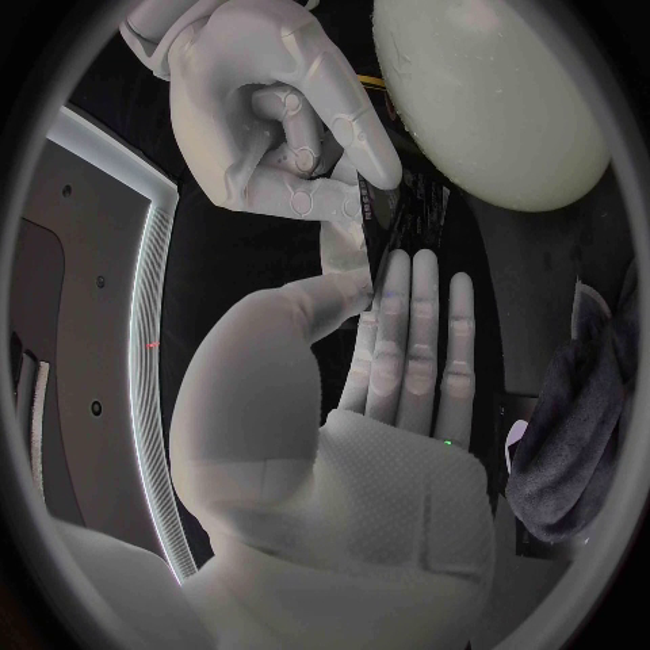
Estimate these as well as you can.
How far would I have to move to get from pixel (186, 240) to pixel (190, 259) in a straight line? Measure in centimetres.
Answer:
14.7 cm
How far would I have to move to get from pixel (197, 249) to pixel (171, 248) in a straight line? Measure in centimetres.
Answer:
37.4 cm
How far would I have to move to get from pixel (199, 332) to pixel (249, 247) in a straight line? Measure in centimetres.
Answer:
41.8 cm
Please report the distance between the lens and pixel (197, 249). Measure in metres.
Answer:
0.835 m
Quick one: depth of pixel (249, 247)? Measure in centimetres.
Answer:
70.9 cm
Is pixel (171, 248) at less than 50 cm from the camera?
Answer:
no
